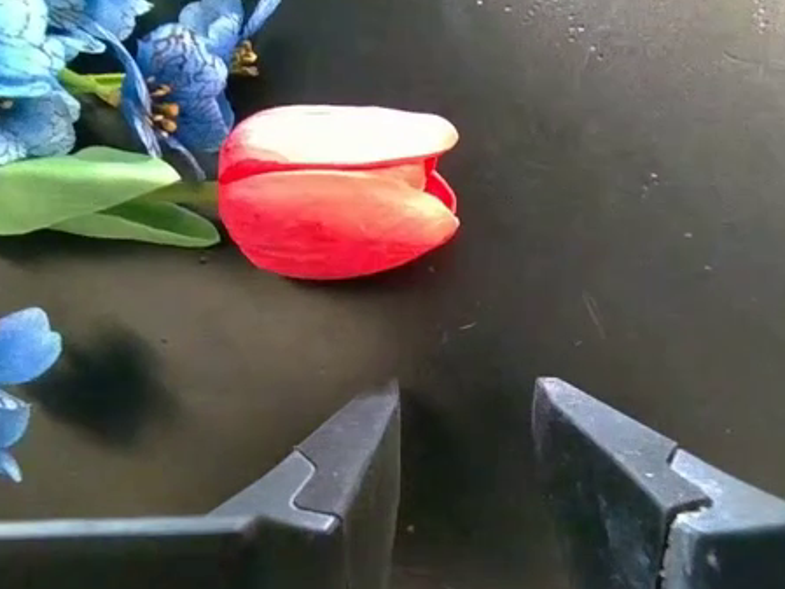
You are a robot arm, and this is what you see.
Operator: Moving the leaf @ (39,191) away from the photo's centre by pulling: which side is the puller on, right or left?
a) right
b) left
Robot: b
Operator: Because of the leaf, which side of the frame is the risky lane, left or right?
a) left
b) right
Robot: a
